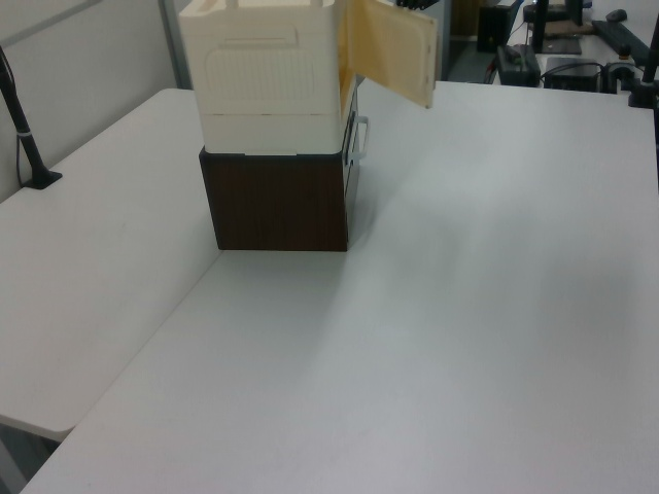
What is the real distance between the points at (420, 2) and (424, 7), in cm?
2.0
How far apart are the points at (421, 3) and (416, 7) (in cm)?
1.1
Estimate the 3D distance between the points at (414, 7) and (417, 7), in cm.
0.7
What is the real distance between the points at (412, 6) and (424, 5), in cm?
2.4
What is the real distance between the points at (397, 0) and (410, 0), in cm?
2.3
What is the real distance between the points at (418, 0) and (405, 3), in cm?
2.4
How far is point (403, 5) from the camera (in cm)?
110.6
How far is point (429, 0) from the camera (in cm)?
112.2
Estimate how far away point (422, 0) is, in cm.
110.4
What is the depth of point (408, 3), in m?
1.106
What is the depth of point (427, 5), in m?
1.127
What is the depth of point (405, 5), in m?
1.111
